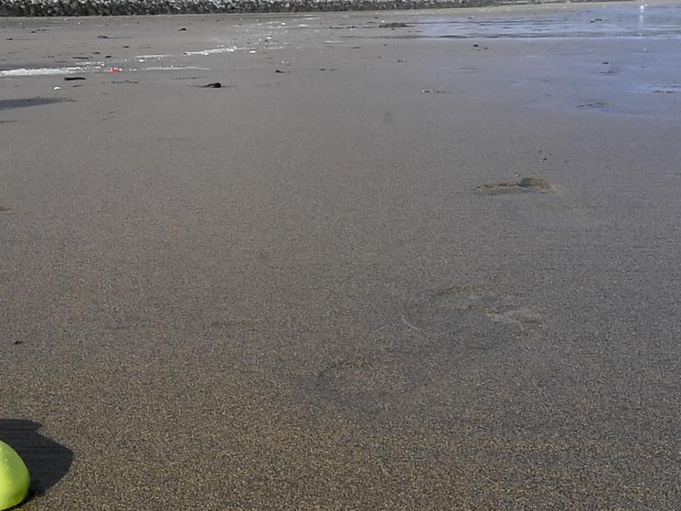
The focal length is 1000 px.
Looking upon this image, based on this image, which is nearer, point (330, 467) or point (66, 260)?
point (330, 467)

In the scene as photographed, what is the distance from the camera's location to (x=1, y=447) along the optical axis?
178 cm

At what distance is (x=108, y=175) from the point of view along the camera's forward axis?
4551mm

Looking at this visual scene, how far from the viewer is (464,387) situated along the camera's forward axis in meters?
2.36

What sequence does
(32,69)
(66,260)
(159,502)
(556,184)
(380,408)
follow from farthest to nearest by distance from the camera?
(32,69) > (556,184) > (66,260) > (380,408) > (159,502)

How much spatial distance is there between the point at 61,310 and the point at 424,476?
124cm

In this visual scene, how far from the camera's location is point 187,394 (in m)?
2.26

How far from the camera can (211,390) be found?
7.49ft

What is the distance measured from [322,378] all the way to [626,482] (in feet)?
2.30

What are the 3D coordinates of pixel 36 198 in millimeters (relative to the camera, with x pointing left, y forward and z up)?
(1259, 4030, 230)

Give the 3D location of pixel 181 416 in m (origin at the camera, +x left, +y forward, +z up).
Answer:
(0.34, 2.15, -0.34)

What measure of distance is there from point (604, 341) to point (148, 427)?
3.94 feet

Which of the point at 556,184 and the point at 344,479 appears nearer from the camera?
the point at 344,479

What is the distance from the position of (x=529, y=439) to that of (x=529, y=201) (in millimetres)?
2154

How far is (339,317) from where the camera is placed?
2.79 m

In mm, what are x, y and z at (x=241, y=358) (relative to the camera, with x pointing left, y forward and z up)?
(246, 2475, -247)

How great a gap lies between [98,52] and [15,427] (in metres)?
11.5

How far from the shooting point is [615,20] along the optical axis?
24890 mm

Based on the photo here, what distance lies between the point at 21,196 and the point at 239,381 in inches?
82.8

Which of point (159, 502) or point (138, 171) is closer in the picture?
point (159, 502)

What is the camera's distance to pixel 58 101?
281 inches

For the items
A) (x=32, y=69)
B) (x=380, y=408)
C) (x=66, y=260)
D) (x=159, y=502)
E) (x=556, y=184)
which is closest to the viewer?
(x=159, y=502)

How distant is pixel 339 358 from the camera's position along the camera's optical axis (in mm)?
2504
